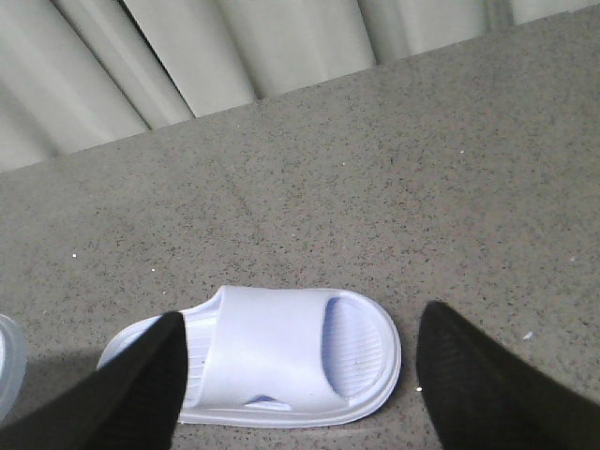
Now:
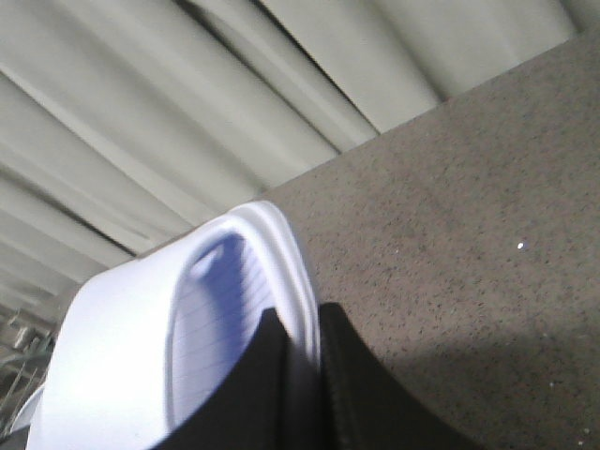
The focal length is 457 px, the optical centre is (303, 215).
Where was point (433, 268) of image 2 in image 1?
[216, 249]
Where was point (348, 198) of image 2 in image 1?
[148, 174]
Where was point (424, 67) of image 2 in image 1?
[242, 62]
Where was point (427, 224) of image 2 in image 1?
[219, 208]
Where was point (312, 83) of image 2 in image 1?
[126, 47]
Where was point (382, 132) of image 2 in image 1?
[196, 117]
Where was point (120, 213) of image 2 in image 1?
out of view
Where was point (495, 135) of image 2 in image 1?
[293, 137]
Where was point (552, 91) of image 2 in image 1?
[344, 109]
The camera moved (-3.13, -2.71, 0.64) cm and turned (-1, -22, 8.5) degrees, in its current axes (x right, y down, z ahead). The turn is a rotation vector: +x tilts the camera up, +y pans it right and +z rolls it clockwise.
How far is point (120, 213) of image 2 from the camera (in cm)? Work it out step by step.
Same point in image 1: out of view, so can't triangulate
Depth by eye ≈ 91.0 cm
